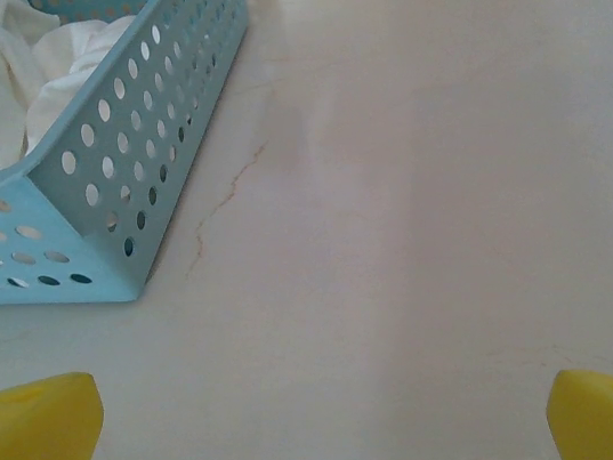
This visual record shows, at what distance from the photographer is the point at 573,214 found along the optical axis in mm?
188

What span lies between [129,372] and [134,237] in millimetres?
54

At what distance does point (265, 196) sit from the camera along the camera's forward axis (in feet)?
0.747

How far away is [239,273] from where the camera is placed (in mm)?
199

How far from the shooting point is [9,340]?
0.643ft

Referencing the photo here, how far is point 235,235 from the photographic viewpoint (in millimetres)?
213

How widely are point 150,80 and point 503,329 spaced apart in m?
0.179

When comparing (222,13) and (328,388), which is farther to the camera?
(222,13)

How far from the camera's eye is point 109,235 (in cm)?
17.1

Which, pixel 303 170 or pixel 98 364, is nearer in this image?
pixel 98 364

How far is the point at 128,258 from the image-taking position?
18.4cm

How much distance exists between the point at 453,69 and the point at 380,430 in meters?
0.218

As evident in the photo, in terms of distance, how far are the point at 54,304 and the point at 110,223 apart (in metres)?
0.060

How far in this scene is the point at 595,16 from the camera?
284mm

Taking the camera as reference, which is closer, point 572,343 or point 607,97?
point 572,343

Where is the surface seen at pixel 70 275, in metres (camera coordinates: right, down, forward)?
(-0.092, 0.018, 0.175)

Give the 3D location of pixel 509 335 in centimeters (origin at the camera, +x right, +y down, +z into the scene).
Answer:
(7.3, 3.8, 15.9)

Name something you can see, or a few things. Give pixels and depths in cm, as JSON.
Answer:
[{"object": "light blue perforated basket", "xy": [120, 171], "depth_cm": 17.8}]
